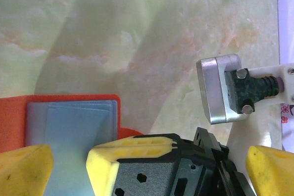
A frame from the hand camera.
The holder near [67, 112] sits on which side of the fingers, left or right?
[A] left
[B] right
A
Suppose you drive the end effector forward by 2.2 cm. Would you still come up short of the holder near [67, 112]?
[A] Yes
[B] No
A
